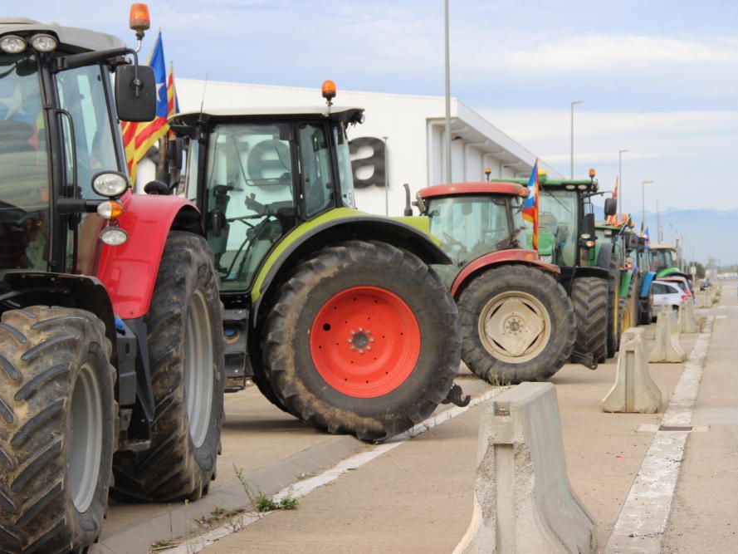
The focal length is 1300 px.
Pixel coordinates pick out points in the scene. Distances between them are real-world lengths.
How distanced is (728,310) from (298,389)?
46.8 metres

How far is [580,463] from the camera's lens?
9383mm

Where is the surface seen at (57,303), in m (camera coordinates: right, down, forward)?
(-1.41, 0.12, 5.84)

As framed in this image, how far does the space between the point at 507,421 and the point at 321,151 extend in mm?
6442

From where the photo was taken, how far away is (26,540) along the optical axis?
4.90 metres

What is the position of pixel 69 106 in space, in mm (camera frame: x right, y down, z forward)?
(-1483, -842, 6402)

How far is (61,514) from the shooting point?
16.3ft

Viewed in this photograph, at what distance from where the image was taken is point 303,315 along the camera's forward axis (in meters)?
10.5

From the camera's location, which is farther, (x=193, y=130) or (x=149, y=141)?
(x=149, y=141)

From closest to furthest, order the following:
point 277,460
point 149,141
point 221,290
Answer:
point 277,460, point 221,290, point 149,141

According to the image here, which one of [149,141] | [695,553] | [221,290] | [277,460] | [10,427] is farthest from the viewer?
[149,141]

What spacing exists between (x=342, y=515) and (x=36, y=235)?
7.72 feet

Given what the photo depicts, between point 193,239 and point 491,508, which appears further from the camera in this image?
point 193,239

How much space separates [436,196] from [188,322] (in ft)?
34.7

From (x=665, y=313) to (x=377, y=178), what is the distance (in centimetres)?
2413

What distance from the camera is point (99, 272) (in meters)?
6.51

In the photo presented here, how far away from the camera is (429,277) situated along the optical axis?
1061cm

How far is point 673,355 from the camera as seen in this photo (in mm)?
21371

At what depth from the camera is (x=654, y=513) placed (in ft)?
23.7

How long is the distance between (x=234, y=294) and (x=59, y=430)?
19.7ft

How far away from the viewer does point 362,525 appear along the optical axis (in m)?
6.88

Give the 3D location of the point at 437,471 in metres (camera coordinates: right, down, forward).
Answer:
(0.47, 1.33, 8.87)

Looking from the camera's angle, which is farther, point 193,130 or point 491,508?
point 193,130
